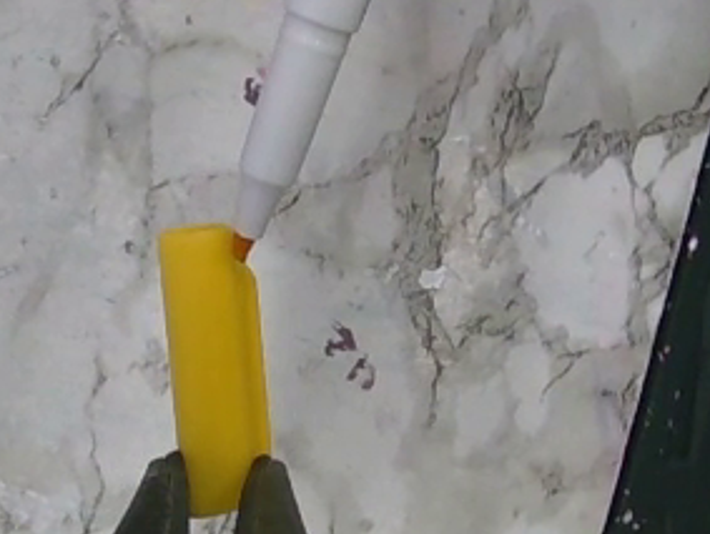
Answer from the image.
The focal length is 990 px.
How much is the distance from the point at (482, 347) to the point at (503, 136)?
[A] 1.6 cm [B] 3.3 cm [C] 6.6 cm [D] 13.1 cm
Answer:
[C]
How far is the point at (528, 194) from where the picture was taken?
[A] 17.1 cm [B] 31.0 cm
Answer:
[B]
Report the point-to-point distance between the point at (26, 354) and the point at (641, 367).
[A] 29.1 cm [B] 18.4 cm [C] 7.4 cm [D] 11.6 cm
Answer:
[B]
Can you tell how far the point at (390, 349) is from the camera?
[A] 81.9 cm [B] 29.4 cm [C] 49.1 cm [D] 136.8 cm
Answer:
[B]
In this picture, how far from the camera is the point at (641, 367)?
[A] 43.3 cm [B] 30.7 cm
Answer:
[B]
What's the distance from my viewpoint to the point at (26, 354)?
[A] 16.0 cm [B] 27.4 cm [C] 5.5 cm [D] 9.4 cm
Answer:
[B]
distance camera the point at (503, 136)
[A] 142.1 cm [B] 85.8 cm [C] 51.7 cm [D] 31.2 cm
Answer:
[D]
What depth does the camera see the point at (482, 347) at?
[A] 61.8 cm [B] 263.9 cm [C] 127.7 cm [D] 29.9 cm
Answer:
[D]
